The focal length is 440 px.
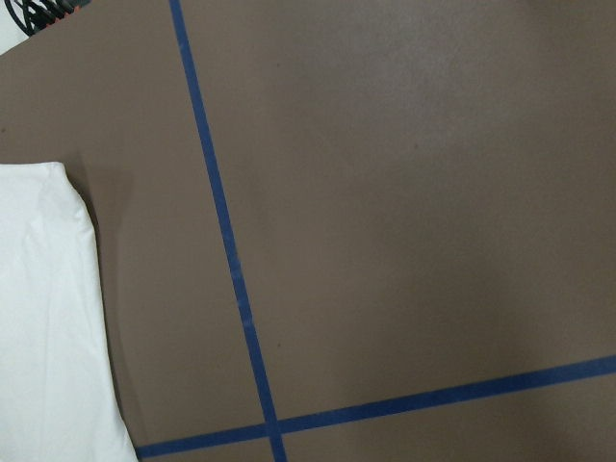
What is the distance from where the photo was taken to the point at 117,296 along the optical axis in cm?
38.0

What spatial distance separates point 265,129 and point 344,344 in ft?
0.566

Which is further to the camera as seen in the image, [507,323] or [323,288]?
[323,288]

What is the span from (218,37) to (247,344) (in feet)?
0.817

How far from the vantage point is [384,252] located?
31.0 cm

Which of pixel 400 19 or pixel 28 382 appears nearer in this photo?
pixel 400 19

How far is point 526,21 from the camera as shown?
11.47 inches

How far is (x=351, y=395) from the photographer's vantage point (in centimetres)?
31.0

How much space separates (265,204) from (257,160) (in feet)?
0.117

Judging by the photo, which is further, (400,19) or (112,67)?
(112,67)

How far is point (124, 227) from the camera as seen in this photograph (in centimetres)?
38.3

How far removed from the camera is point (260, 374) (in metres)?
0.333

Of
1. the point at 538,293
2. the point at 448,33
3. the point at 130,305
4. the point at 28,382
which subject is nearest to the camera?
the point at 538,293

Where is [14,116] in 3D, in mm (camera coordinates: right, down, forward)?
(-289, -111, 435)

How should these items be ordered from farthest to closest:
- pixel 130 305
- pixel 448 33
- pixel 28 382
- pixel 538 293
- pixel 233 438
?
pixel 28 382 > pixel 130 305 > pixel 233 438 > pixel 448 33 > pixel 538 293

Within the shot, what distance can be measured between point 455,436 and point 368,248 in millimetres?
134

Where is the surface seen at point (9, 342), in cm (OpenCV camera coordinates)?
(-27.9, 10.5, 41.1)

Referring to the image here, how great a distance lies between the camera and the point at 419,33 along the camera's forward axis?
0.314 m

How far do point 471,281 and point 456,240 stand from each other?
28 millimetres

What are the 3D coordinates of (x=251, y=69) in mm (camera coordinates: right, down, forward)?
(-46, -127, 354)

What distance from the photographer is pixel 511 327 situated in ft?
0.922

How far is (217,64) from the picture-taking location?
0.365 metres

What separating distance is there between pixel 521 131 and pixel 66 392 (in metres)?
0.412
